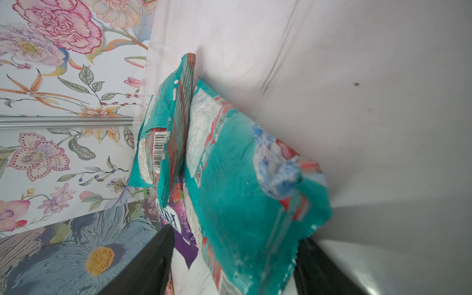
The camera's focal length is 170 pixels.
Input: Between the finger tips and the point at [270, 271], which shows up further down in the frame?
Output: The point at [270, 271]
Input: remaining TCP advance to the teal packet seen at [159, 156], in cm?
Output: 6.3
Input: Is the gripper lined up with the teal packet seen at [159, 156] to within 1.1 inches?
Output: Nope
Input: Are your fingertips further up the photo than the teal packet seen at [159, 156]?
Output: Nope
